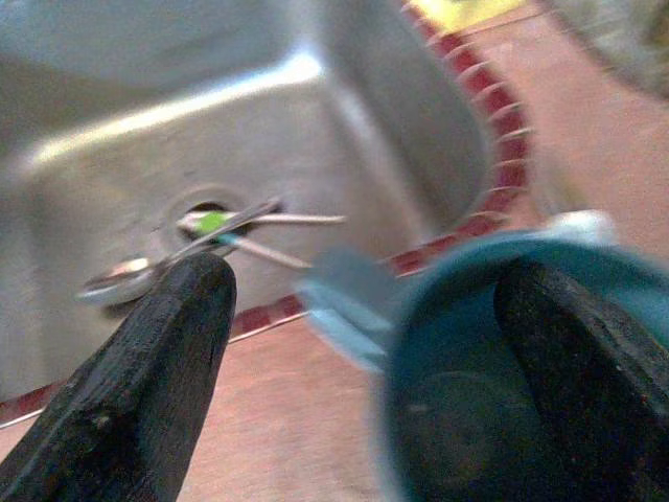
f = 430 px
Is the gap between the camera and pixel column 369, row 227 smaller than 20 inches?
yes

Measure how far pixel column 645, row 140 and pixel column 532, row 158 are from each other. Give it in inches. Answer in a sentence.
A string stretched from pixel column 645, row 140 to pixel column 532, row 158 would measure 2.6 inches.

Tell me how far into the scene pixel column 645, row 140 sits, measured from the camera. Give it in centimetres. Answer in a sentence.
The distance from the camera to pixel column 645, row 140 is 23.0 centimetres.

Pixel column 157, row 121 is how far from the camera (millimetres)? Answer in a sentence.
From the viewpoint of this photo, pixel column 157, row 121 is 442 millimetres away.

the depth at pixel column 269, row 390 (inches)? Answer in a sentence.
Relative to the camera, pixel column 269, row 390 sits at a depth of 7.1 inches.

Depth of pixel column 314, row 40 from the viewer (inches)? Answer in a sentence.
The range from the camera to pixel column 314, row 40 is 16.6 inches.

